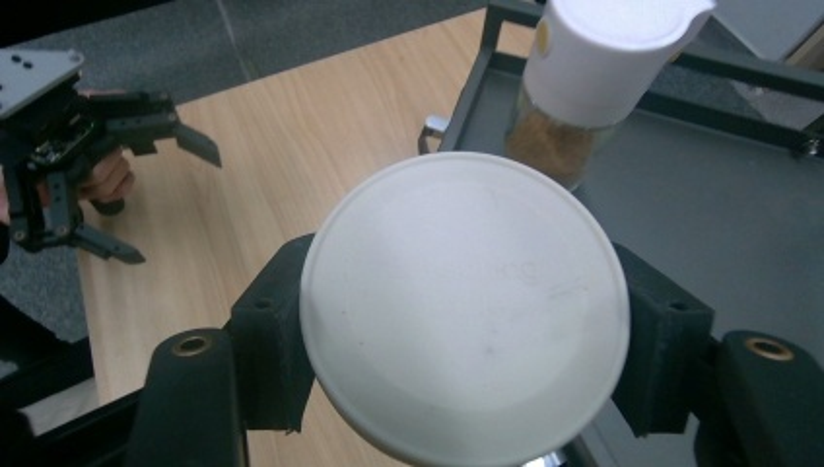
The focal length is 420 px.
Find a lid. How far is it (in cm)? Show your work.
Location: (465, 308)
Endpoints: (302, 308), (626, 308)
Size in pixels = 626 - 302 = 324 px
Real size ≈ 6.2 cm
Depth = focal length * real size / size in pixels = 420 * 6.2 / 324 = 8.0 cm
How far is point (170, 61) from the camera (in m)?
1.50
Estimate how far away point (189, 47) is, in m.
1.53
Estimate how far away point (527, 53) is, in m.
0.62
